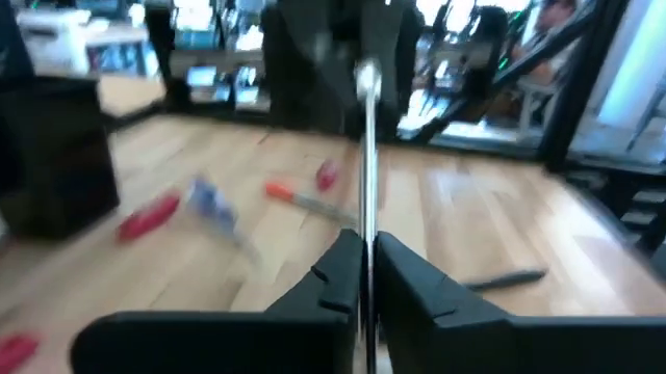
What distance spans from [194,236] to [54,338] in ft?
0.433

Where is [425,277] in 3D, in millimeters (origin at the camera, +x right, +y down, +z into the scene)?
(19, 19, 73)

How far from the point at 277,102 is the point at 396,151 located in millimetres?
449

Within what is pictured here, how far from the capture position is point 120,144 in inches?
20.53

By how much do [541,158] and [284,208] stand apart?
466mm

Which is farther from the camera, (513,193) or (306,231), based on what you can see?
(513,193)

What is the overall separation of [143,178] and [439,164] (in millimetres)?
438

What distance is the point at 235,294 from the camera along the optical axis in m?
0.275

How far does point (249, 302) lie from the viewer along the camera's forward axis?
0.269 m

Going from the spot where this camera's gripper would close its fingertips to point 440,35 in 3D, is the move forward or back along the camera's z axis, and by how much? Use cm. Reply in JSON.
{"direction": "forward", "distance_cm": 7.7}

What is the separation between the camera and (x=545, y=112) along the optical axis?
56.0 centimetres

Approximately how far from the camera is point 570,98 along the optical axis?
0.528 m

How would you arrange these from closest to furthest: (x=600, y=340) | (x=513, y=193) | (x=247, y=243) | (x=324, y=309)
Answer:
(x=600, y=340) < (x=324, y=309) < (x=247, y=243) < (x=513, y=193)

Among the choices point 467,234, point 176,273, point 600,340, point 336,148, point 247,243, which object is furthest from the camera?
point 336,148

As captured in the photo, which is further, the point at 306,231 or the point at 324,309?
the point at 306,231

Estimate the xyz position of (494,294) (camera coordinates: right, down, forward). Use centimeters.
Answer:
(14.1, 9.3, 29.9)

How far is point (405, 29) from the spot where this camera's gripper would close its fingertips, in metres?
0.110

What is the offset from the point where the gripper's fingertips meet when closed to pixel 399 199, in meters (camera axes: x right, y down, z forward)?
(0.071, -0.006, 0.330)

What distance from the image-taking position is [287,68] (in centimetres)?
16.1

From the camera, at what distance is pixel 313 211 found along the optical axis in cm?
39.7

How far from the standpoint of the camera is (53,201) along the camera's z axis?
0.294m

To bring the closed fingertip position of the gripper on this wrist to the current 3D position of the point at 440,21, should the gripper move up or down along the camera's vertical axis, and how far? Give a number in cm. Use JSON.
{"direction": "up", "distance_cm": 11.3}

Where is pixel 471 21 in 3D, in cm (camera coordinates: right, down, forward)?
(7.7, -9.6, 19.0)

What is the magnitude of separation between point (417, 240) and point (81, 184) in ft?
1.100

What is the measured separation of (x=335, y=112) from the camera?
0.420ft

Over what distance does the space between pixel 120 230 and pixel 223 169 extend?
0.175 meters
